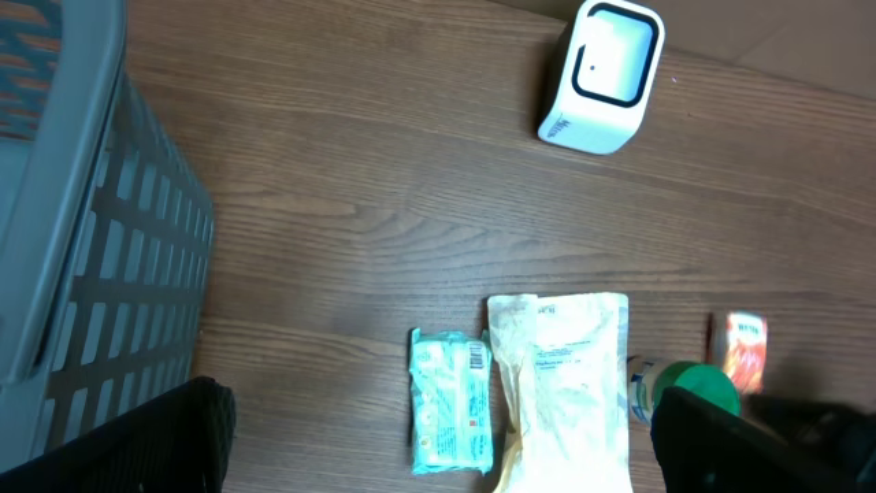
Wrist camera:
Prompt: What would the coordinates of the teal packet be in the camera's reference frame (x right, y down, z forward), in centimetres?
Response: 1.1, 9.9, 40.3

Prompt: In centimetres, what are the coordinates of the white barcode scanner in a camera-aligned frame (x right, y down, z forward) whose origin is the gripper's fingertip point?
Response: 16.0, -22.3, 31.9

